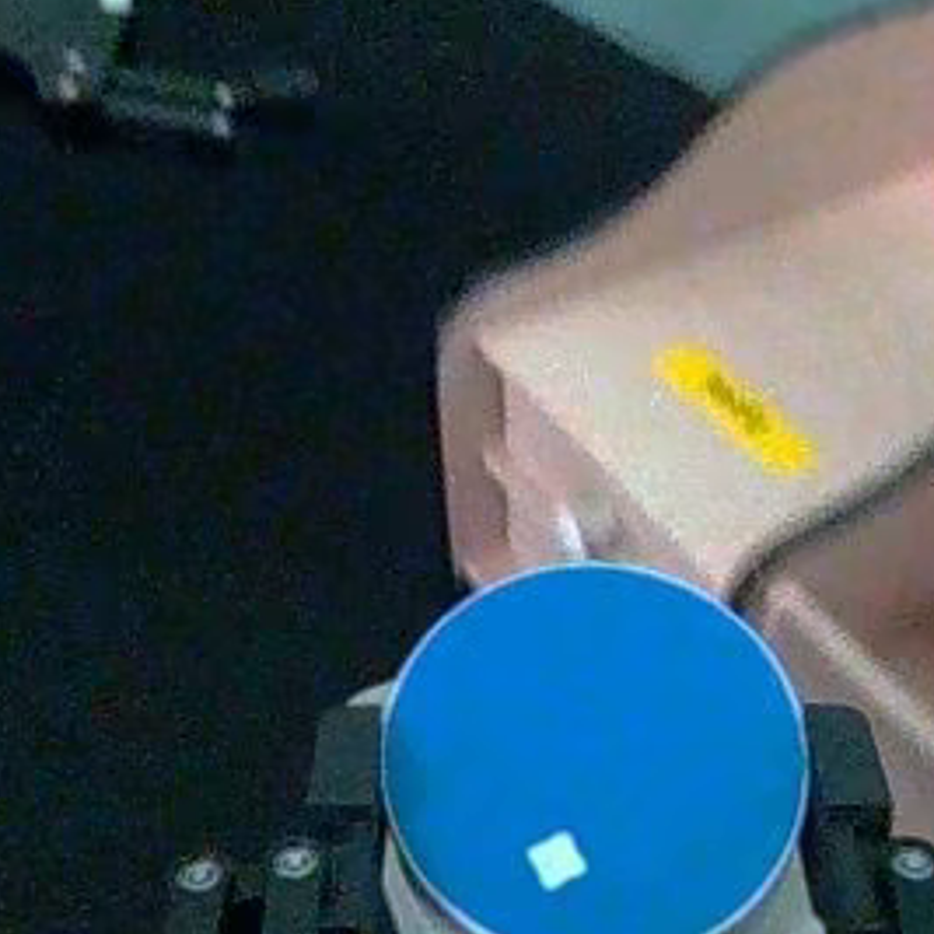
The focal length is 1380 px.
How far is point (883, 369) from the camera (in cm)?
33.5
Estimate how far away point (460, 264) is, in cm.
52.4
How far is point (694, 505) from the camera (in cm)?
29.8
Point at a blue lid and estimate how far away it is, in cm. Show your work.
Location: (596, 774)
Opposite edges: (383, 766), (806, 766)
Span in pixels = 806 - 383 = 423 px
Physical span ≈ 4.5 cm
Distance from the camera = focal length × physical span / span in pixels = 1380 × 4.5 / 423 = 14.7 cm
